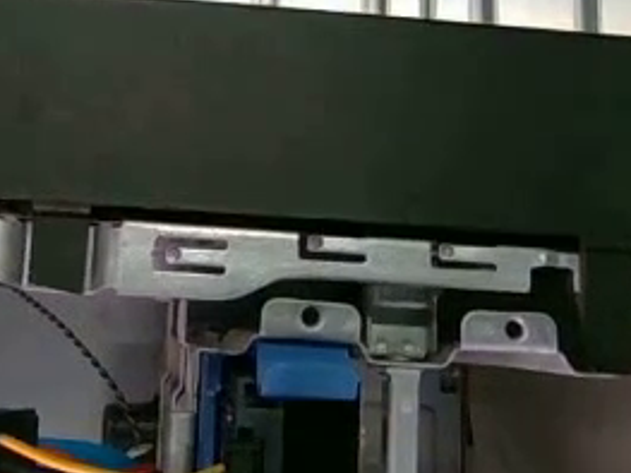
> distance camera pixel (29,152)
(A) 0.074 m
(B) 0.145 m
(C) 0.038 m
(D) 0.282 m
B
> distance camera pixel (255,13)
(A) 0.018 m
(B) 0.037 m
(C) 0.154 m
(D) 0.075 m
C
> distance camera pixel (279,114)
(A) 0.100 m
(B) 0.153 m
B
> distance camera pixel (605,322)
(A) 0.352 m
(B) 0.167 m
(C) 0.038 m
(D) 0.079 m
B
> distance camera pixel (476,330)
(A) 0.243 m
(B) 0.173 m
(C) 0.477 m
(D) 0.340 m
B
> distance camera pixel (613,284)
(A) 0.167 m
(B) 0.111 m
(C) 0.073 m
A
